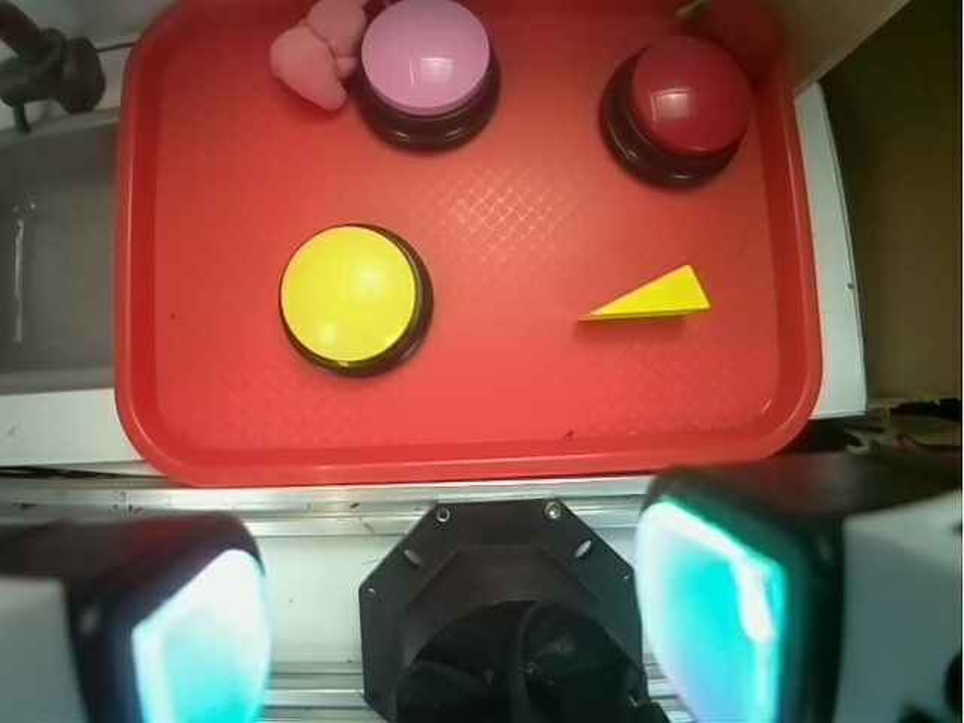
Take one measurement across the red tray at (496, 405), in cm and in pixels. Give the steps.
Actual span ≈ 41.0 cm
Opposite edges: (116, 243), (809, 243)
Apparent span = 809 - 116 = 693 px
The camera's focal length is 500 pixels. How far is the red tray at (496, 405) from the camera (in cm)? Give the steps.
Depth = focal length · actual span / apparent span = 500 · 41.0 / 693 = 29.6 cm
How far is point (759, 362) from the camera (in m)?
0.295
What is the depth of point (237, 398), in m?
0.290
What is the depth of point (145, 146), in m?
0.289
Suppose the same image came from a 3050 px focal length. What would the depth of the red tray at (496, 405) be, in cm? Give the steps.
Depth = focal length · actual span / apparent span = 3050 · 41.0 / 693 = 180.4 cm
